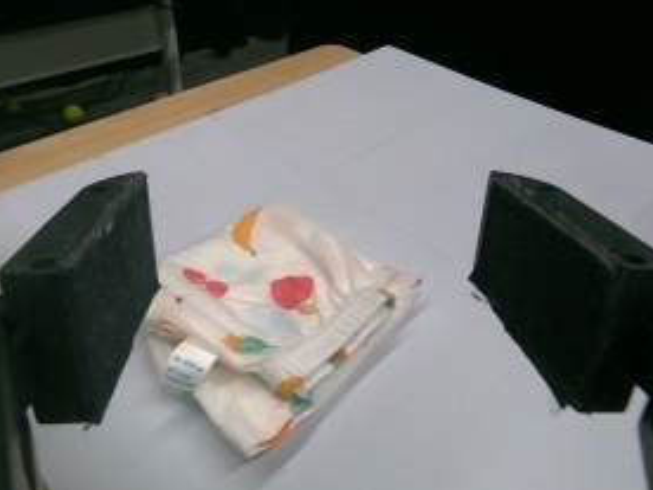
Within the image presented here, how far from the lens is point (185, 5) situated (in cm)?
196.7

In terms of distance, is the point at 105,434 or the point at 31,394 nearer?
the point at 31,394

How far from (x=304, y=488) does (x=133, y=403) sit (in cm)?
9.9

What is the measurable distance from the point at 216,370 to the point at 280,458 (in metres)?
0.053

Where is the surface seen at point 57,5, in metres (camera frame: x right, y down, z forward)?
(-0.821, -0.731, 1.504)

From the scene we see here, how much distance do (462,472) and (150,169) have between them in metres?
0.328

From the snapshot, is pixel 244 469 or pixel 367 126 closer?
pixel 244 469

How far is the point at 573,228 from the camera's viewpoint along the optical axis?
81 mm

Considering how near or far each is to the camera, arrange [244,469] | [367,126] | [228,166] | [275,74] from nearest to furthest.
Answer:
1. [244,469]
2. [228,166]
3. [367,126]
4. [275,74]

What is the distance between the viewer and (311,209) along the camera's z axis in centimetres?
39.9

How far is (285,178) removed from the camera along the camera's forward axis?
16.88 inches

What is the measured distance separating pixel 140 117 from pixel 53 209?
0.184 m

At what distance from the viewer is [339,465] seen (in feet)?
0.814

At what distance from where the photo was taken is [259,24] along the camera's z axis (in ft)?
7.252

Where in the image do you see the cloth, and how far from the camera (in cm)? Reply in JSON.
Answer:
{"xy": [275, 313], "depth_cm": 30.4}

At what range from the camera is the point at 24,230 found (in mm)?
360

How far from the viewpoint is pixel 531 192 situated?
94 millimetres

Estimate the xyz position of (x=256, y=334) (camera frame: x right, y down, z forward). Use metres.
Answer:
(-0.039, 0.050, 0.282)
